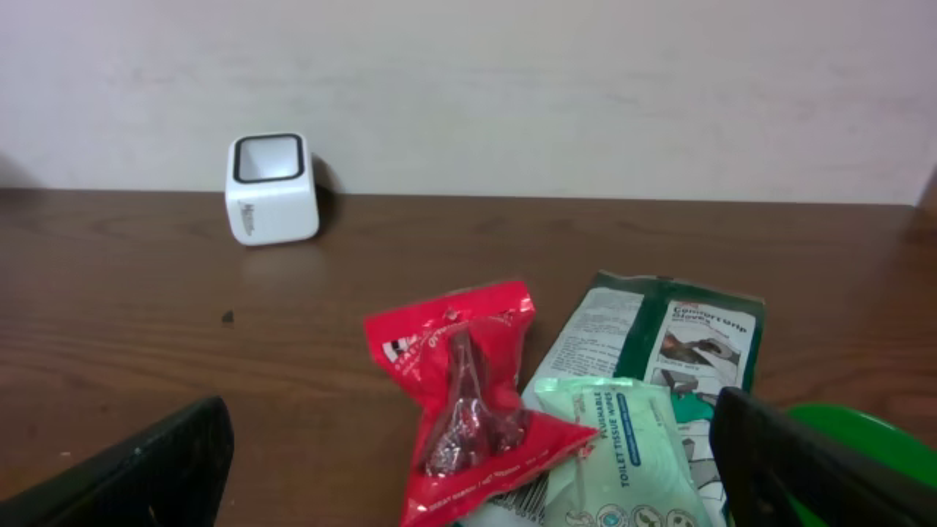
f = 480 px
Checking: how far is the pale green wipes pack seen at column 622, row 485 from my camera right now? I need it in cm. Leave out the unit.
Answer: 22.3
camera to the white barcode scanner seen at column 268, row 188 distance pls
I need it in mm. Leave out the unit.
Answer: 472
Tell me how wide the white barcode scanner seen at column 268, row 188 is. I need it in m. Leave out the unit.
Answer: 0.084
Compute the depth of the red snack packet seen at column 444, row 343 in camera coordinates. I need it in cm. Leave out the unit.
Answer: 27.4
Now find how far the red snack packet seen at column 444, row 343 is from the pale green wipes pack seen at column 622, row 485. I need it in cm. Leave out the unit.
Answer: 11.6
